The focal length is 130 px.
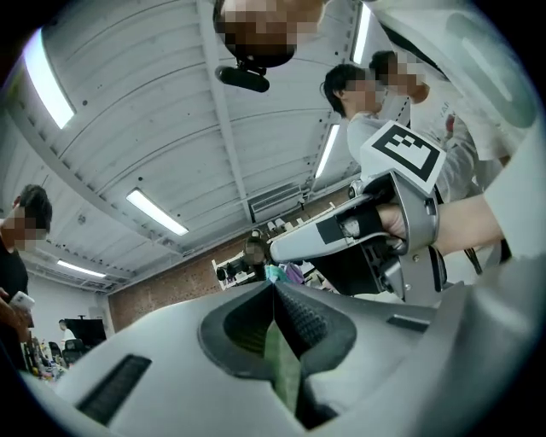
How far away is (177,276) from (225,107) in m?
3.721

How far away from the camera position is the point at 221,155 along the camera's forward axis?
172.9 centimetres

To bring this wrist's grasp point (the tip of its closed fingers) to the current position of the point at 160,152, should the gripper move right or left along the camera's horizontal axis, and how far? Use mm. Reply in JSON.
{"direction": "left", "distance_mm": 1376}

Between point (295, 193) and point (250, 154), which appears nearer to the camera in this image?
point (250, 154)

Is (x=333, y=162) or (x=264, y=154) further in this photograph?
(x=333, y=162)

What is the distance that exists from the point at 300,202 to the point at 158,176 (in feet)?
9.708

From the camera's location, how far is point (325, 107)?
174.2 centimetres

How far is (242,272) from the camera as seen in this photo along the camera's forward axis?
2404 mm

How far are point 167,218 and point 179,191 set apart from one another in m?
0.490

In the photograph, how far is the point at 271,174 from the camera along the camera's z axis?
2643 mm

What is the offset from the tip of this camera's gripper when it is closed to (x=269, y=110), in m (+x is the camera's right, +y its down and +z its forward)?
(-0.044, -1.560, 1.365)

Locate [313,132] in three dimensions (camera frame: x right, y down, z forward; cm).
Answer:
(80.0, -167.0, 215.0)

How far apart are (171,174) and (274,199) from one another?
2.115 m

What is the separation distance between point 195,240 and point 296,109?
3.658m

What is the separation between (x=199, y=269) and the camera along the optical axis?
2898 millimetres

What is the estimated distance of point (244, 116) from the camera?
1.409 m

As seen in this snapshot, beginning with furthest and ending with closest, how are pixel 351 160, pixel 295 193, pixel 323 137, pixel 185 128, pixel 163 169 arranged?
pixel 351 160
pixel 295 193
pixel 323 137
pixel 163 169
pixel 185 128

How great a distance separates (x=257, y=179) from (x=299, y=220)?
1.265m

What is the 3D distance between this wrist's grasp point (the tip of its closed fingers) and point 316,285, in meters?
2.500

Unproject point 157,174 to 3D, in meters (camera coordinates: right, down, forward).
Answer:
(-1.568, -0.619, 1.380)

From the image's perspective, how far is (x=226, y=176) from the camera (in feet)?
6.869

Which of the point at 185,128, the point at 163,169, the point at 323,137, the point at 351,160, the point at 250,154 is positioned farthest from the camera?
the point at 351,160

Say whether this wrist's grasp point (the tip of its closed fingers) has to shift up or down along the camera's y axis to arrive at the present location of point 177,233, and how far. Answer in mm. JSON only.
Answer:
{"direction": "down", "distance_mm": 188}

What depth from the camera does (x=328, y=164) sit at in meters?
3.298

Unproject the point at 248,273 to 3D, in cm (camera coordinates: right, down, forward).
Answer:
(-44.0, 103.0, 233.8)

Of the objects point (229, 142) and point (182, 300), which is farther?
point (182, 300)

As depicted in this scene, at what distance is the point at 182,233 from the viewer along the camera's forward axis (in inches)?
79.72
